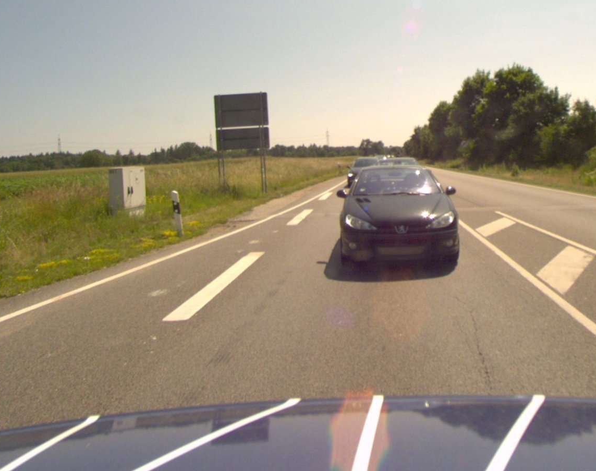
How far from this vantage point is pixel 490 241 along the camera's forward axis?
334 inches

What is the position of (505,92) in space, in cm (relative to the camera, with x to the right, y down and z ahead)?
(2058, -1389, 4266)

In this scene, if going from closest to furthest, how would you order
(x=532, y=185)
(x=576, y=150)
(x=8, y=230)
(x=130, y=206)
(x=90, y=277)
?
(x=90, y=277)
(x=8, y=230)
(x=130, y=206)
(x=532, y=185)
(x=576, y=150)

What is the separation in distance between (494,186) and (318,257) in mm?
16210

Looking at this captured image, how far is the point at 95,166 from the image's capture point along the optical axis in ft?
242

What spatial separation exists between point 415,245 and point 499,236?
3.92 meters

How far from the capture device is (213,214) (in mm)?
15365

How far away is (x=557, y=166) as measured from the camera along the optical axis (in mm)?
28780

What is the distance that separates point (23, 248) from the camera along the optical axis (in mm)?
11018

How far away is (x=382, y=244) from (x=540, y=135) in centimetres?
3277

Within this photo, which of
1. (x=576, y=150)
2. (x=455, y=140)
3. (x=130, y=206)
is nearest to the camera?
(x=130, y=206)

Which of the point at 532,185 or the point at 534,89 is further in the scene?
the point at 534,89

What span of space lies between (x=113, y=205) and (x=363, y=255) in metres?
8.95

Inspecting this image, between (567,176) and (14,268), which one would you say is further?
(567,176)

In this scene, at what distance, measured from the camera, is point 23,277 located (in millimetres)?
8643

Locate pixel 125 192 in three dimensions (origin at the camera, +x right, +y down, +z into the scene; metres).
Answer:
(-4.31, -1.22, 13.33)

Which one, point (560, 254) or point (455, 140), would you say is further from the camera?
point (455, 140)

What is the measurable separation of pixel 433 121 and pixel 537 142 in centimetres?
4181

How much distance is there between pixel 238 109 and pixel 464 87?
38774 mm

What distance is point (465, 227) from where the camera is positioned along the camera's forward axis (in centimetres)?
1009

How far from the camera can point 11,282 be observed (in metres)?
7.90

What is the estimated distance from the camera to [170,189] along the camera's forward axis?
18.0 meters

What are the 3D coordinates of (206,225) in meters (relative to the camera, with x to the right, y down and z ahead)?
(-2.24, -0.34, 13.12)
